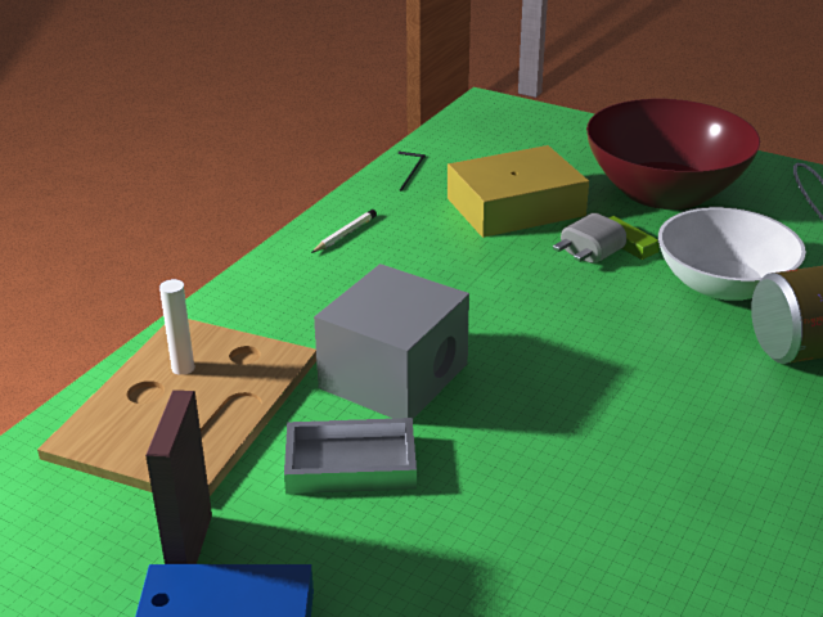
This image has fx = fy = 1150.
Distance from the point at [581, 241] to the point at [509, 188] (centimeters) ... 8.5
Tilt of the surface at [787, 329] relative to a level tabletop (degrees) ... 89
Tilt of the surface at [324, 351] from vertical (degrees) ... 0
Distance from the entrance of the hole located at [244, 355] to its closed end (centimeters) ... 0.6
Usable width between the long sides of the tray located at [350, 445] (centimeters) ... 4.2
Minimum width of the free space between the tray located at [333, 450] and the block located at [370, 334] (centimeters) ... 1.3
